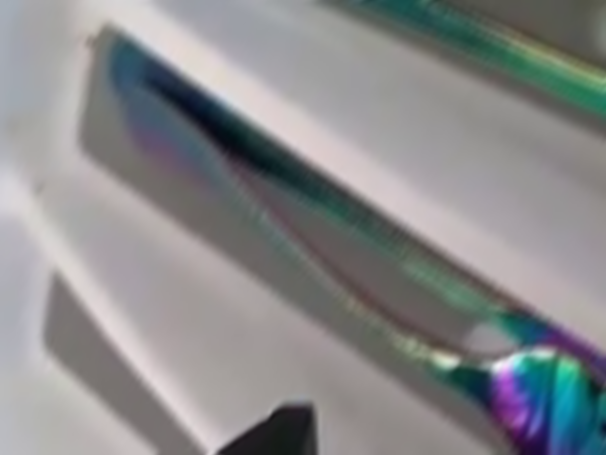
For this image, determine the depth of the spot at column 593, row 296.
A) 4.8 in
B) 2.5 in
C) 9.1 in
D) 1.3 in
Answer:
A
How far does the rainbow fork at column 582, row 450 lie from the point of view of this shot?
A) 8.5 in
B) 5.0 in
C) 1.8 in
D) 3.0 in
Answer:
B
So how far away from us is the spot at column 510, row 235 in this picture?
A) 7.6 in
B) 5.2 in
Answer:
B
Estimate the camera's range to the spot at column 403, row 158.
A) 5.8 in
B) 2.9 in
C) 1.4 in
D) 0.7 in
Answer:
A
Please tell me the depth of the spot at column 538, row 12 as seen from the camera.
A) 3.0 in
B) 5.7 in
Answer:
B
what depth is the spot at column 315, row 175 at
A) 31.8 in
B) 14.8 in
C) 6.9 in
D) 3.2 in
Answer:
C
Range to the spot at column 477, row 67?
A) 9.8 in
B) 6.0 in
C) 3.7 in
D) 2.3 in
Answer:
B
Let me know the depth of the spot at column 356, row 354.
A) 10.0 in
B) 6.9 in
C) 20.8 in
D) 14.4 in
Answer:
B
